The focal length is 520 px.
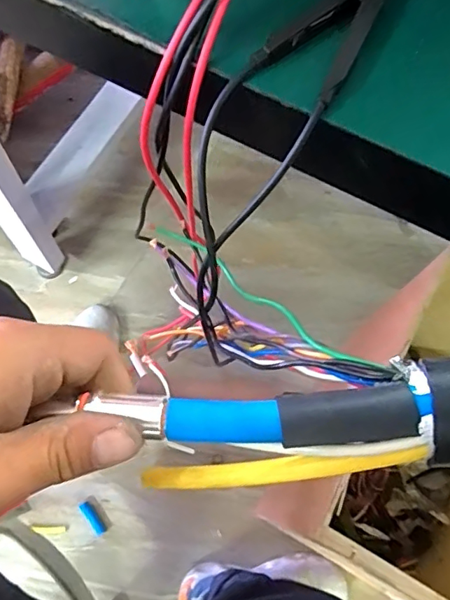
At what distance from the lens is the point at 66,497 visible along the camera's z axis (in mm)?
922

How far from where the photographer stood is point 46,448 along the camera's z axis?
6.71 inches

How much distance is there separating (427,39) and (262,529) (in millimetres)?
865

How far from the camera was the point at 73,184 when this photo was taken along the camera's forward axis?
0.928m

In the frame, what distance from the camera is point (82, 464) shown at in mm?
176

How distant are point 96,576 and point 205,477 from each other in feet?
2.661

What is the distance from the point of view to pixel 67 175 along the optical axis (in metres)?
0.924

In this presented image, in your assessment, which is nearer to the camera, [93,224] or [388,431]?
[388,431]

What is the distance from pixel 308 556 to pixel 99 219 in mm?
788

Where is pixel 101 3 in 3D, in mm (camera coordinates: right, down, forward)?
(-53, -129, 223)

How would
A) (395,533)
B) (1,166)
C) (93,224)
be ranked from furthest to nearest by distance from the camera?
(93,224) > (395,533) > (1,166)

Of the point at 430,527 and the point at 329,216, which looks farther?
the point at 329,216

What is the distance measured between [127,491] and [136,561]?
118 millimetres

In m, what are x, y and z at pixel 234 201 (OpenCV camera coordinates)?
(0.021, -0.235, 1.233)

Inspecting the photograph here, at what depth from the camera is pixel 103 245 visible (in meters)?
1.080

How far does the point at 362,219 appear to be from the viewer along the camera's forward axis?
3.778 ft

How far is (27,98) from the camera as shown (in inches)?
43.99

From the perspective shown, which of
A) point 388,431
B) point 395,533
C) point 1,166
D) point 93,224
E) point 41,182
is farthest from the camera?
point 93,224

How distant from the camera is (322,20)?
0.222m

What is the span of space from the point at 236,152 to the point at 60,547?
0.877m

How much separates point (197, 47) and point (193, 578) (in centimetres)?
86.0

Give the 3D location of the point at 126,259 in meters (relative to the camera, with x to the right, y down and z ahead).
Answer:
(-0.209, -0.086, 1.082)

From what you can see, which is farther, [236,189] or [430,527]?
[236,189]
